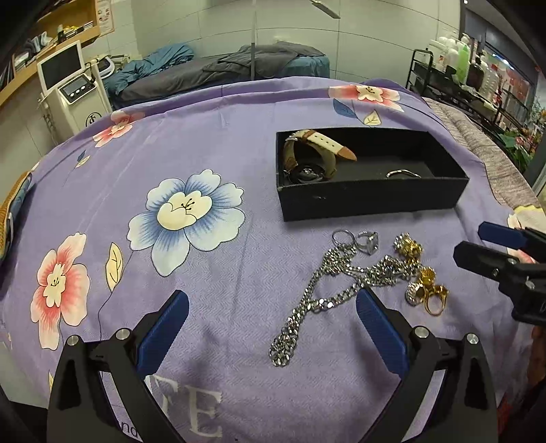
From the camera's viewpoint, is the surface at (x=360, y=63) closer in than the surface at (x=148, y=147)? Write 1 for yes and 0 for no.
0
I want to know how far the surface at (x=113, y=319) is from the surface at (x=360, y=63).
about 153.3 cm
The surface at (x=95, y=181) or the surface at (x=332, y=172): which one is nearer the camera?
the surface at (x=332, y=172)
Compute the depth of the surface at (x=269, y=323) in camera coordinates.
about 13.5 cm
